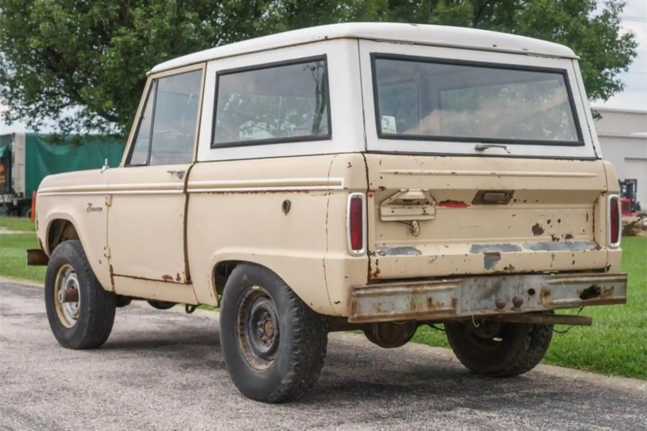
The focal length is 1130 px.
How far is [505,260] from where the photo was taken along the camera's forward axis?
21.7 ft

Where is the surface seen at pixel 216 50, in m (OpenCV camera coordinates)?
(-0.71, -1.10, 7.48)

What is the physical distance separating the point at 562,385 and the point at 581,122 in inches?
67.8

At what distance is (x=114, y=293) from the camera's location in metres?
8.67

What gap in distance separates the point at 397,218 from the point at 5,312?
6.73 metres

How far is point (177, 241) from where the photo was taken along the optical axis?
747 centimetres

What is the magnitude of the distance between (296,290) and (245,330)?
73 cm

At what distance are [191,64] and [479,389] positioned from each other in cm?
291

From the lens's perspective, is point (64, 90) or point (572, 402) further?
point (64, 90)

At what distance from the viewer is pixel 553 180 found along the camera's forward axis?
6.82m

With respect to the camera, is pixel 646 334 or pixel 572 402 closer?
pixel 572 402

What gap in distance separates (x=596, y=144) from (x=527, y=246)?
97 cm

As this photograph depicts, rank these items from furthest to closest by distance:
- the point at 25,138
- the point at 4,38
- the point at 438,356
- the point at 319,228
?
the point at 25,138, the point at 4,38, the point at 438,356, the point at 319,228

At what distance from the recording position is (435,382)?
7.50 m

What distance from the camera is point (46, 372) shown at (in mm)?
7801

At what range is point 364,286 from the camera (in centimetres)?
602

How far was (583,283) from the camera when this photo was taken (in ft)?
22.4

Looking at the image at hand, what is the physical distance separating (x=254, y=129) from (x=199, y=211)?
65cm

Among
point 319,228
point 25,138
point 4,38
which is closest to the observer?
point 319,228

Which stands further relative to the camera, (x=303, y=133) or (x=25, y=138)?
(x=25, y=138)

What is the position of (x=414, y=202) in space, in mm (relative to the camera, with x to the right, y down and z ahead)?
(513, -75, 6332)

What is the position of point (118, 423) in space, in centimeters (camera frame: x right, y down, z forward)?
(-112, 113, 612)

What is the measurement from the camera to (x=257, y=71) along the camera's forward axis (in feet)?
23.1
